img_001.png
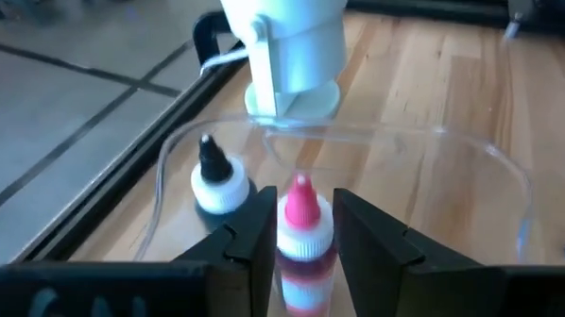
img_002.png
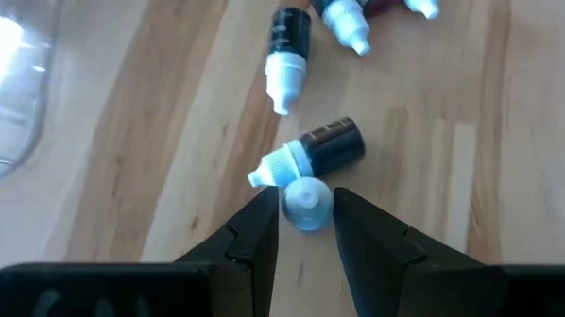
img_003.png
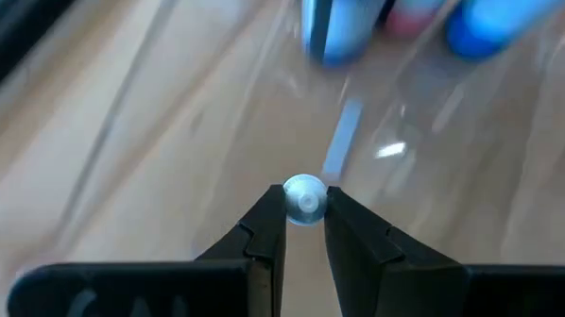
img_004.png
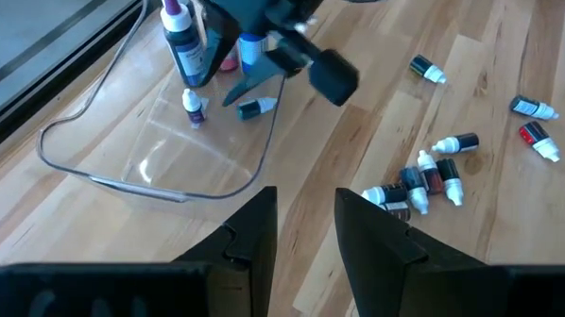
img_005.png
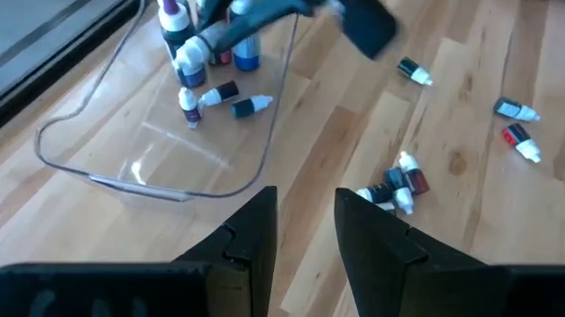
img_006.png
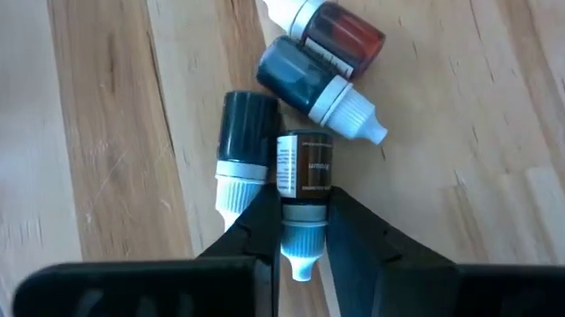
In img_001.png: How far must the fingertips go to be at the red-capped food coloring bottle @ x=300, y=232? 11 mm, roughly.
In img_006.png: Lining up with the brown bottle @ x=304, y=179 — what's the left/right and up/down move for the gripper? Move 4 mm left and 16 mm up to align with the brown bottle @ x=304, y=179.
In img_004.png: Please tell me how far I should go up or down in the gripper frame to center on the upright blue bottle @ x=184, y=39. You need 56 mm up.
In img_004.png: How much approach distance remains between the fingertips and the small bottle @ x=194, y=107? 231 mm.
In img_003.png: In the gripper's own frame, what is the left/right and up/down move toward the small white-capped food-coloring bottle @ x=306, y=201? Slide 3 mm left and 7 mm up.
